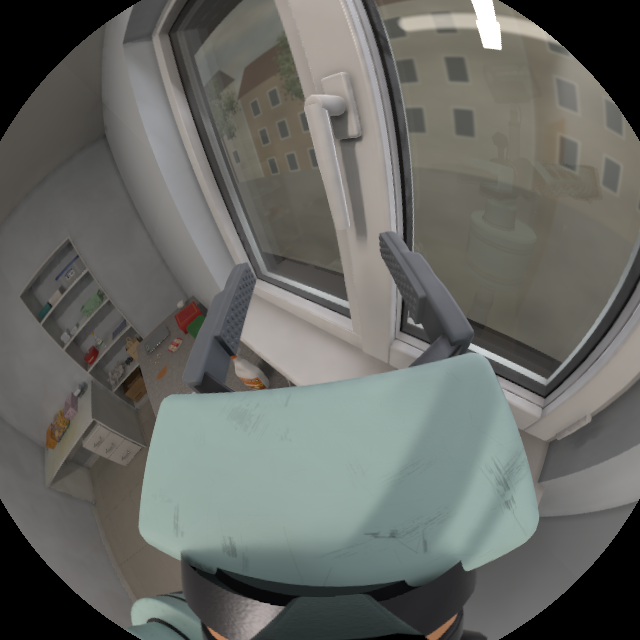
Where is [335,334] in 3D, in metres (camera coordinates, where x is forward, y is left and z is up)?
(0.516, -0.036, -0.034)

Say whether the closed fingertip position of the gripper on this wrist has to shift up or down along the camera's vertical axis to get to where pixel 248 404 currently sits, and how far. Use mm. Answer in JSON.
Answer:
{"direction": "down", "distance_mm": 56}

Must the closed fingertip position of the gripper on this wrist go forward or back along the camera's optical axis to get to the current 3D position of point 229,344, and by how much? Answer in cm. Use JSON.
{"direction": "back", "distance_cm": 3.6}

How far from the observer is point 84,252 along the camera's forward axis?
106.0 cm

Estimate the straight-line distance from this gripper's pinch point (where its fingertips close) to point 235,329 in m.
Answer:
0.06

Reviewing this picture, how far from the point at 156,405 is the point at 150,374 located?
0.26 meters

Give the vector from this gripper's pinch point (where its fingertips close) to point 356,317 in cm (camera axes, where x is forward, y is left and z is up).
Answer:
(28.1, -7.2, -3.4)

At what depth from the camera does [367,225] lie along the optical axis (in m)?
0.23

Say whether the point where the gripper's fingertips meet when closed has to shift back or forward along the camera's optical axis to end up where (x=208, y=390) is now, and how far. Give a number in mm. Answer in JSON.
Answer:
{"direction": "back", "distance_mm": 60}

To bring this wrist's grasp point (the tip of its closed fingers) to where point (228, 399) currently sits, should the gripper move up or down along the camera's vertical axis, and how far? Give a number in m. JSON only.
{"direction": "down", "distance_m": 0.057}

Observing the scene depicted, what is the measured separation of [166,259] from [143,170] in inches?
49.72

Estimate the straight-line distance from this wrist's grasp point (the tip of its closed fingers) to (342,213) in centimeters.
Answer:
8.5

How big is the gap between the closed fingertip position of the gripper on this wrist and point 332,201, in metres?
0.08

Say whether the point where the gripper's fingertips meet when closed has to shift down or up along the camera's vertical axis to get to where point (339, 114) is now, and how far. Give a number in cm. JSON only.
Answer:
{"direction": "up", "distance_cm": 14.3}

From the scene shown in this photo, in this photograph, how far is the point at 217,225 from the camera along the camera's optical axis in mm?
560

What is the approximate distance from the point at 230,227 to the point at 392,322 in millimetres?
505

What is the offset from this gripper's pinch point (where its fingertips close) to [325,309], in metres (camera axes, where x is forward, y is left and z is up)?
(0.394, -0.017, -0.013)

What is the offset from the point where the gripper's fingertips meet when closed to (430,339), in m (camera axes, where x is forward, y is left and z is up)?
(-0.050, -0.047, -0.046)

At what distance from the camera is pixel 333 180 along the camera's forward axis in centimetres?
16.1

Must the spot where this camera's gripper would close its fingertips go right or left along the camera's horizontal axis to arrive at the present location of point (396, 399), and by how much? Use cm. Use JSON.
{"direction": "right", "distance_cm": 1.8}
